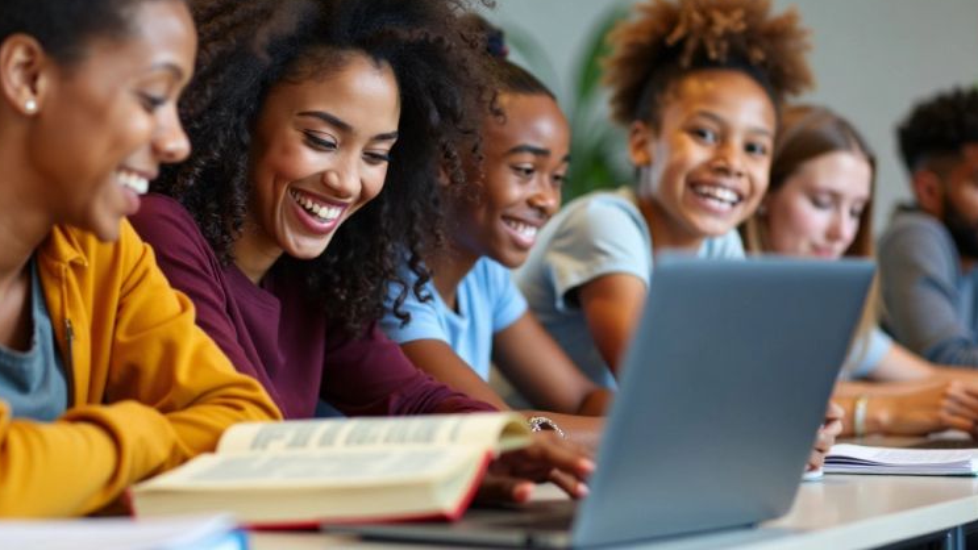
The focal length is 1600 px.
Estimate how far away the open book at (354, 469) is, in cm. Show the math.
Edges: (127, 494), (483, 479)
Physical size ≈ 26.6 cm
Apparent size = √((483 - 127)² + (494 - 479)²) = 356 px
Distance from the camera = focal length × physical size / apparent size = 1600 × 26.6 / 356 = 119.6 cm
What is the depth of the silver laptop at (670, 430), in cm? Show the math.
Edges: (338, 528), (873, 267)
Physical size ≈ 43.5 cm
Apparent size = √((873 - 338)² + (528 - 267)²) = 595 px
Distance from the camera = focal length × physical size / apparent size = 1600 × 43.5 / 595 = 117.0 cm
